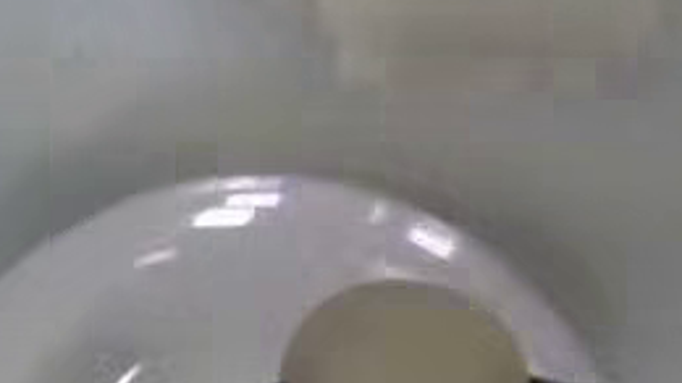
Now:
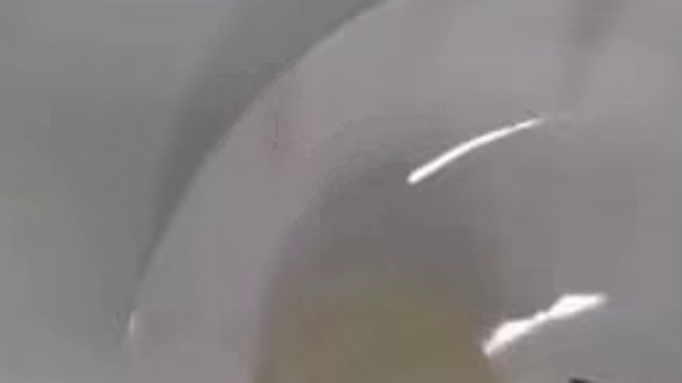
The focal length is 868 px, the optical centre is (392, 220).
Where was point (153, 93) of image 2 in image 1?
out of view
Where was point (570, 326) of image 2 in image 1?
out of view
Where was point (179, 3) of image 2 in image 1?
out of view
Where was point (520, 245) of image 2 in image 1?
out of view
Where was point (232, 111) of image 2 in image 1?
out of view
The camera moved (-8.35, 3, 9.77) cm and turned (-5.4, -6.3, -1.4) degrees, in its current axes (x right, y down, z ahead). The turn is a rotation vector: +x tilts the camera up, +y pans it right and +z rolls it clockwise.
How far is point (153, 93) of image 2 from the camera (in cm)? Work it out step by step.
Match in image 1: out of view, so can't triangulate
Depth ≈ 29.9 cm
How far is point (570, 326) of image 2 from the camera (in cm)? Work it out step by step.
Match in image 1: out of view, so can't triangulate
Depth ≈ 28.4 cm
